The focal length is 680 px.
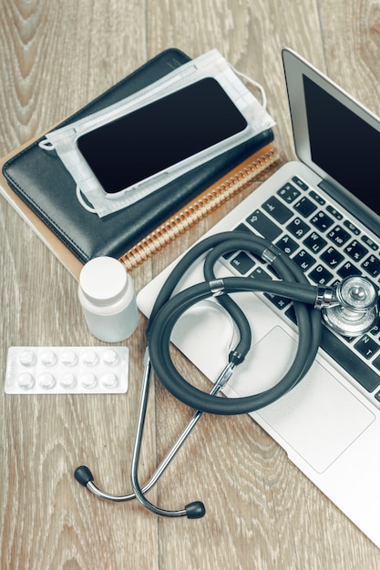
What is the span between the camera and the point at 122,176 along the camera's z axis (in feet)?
2.61

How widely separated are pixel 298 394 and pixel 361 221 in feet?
0.70

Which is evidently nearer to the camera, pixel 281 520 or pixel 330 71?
pixel 281 520

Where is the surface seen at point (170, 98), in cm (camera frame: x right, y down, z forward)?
(-2, -23, 83)

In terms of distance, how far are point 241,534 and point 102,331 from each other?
0.85 ft

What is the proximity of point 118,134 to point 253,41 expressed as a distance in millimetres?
248

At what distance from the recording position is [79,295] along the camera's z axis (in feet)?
2.30

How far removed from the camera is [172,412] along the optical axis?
29.5 inches

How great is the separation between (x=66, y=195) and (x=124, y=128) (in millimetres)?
107

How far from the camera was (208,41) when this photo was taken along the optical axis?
0.92 metres

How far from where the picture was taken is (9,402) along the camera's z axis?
0.75 meters

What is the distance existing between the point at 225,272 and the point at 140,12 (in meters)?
0.41

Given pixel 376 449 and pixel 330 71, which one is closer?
pixel 376 449

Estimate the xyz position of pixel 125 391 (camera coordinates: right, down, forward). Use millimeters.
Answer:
(-72, 119, 754)

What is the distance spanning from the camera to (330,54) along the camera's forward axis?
902 millimetres

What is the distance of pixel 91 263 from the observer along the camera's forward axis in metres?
0.68

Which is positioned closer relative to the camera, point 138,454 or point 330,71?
point 138,454

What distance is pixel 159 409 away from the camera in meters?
0.75

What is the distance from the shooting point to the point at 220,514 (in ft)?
2.35

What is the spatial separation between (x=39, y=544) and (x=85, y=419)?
0.13 meters

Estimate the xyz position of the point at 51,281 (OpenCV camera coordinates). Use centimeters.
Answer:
(-16, 0, 81)
